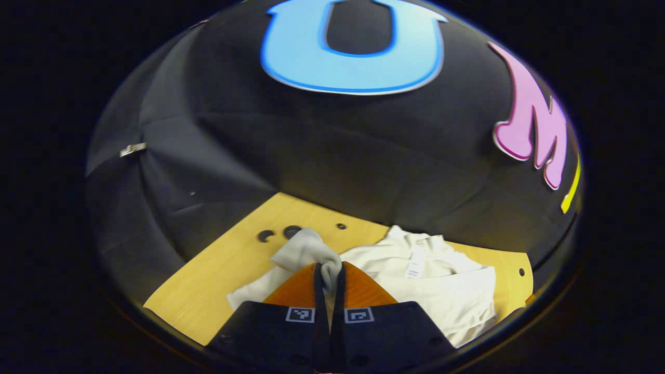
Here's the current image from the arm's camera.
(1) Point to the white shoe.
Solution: I don't see the white shoe anywhere in the frame.
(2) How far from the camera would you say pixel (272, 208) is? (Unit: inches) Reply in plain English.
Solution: 17.7 in, roughly.
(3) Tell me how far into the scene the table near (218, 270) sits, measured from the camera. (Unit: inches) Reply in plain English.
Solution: The table near (218, 270) sits about 9.5 in away.
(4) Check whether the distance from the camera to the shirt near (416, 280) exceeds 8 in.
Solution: Yes.
